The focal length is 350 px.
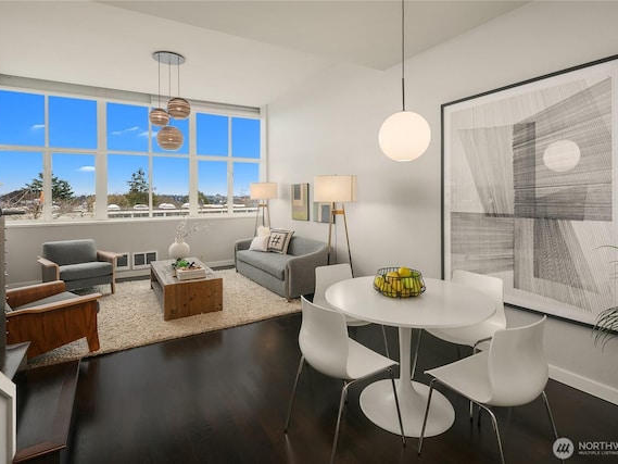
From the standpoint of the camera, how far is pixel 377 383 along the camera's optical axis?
2.48m

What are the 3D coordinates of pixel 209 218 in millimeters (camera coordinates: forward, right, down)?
(6744, -1942, -254)

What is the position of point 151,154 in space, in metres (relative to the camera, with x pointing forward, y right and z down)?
(6.38, -2.90, -1.42)

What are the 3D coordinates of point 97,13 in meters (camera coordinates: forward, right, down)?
(3.43, -2.10, -2.16)

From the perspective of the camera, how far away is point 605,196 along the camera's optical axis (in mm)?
2325

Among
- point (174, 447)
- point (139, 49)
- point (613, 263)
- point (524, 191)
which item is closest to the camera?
point (174, 447)

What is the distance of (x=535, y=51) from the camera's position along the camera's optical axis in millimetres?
2690

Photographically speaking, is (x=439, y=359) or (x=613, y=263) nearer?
(x=613, y=263)

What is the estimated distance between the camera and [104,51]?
4288 mm

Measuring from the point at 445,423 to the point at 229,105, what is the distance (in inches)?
258

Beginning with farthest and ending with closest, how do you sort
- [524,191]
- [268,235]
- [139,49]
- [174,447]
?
[268,235] > [139,49] > [524,191] > [174,447]

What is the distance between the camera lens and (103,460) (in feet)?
5.88

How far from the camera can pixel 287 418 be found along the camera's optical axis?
206cm

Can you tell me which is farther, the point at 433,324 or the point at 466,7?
the point at 466,7

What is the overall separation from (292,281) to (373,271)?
3.38ft

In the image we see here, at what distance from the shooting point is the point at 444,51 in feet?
11.2

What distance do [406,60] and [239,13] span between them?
194cm

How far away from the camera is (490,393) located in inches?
63.7

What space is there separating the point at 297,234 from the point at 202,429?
426 centimetres

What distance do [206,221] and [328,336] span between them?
5.43 meters

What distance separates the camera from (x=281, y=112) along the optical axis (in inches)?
259

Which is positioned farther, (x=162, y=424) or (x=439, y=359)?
(x=439, y=359)

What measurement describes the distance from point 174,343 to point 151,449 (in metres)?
1.42
